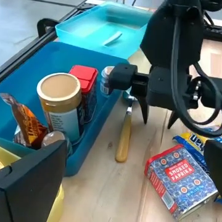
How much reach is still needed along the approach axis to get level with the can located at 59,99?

5.9 in along the approach axis.

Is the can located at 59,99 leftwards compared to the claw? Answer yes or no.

yes

